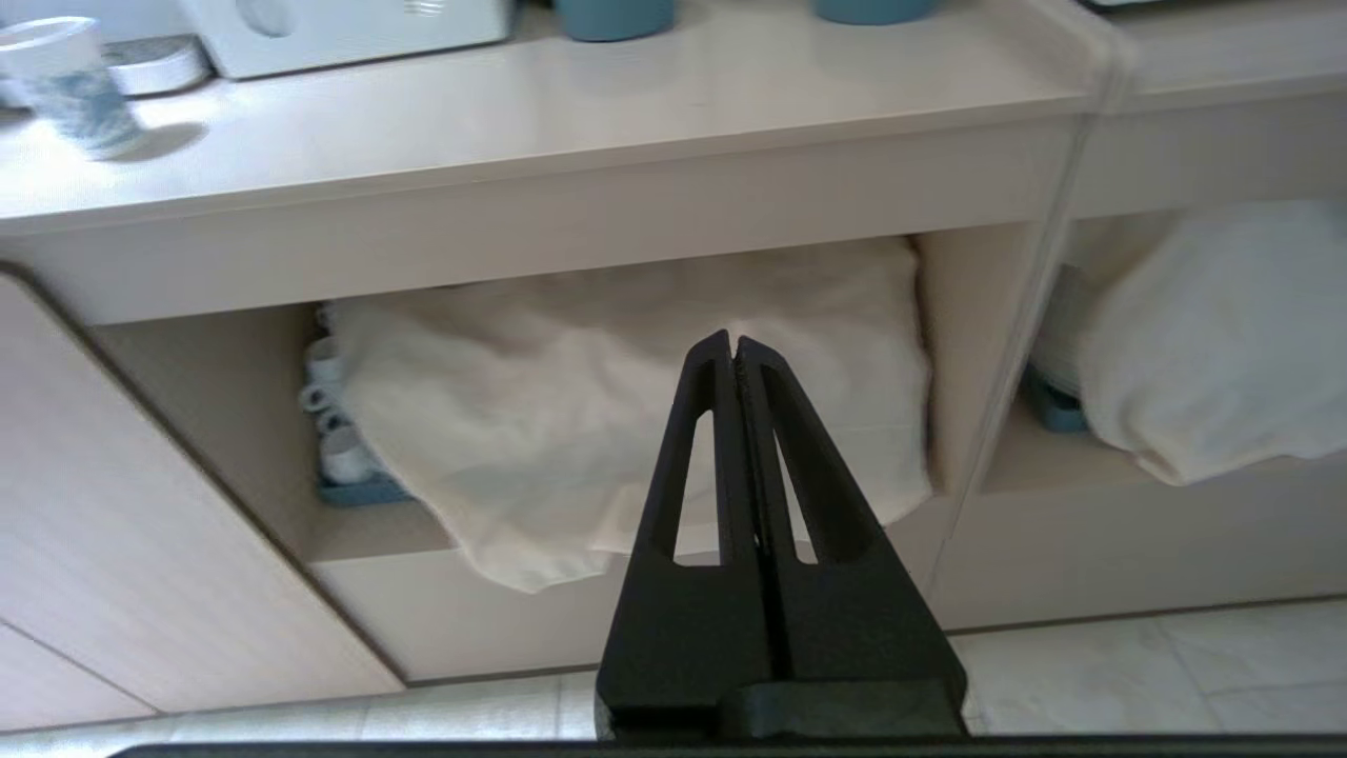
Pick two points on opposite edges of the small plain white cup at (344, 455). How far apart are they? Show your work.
Real size ≈ 7.2 cm
Opposite edges: (336, 429), (354, 483)
Size in the image = √((354 - 336)² + (483 - 429)²) = 57 px
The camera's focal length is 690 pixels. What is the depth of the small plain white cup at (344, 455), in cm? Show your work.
Depth = focal length × real size / size in the image = 690 × 7.2 / 57 = 87.2 cm
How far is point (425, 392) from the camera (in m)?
0.807
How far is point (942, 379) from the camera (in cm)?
79.4
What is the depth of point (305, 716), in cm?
110.1
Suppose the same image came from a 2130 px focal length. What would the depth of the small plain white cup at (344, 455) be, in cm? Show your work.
Depth = focal length × real size / size in the image = 2130 × 7.2 / 57 = 269.1 cm
